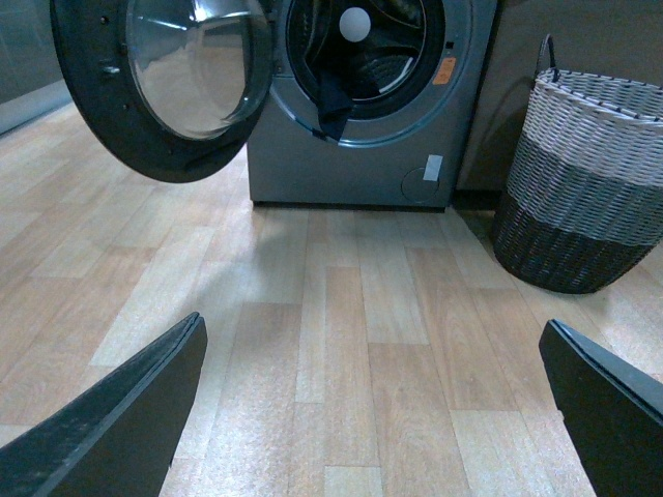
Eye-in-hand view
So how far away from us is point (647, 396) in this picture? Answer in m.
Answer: Depth: 0.074 metres.
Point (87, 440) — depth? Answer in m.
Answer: About 0.063 metres.
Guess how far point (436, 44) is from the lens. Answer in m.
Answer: Roughly 0.975 metres.
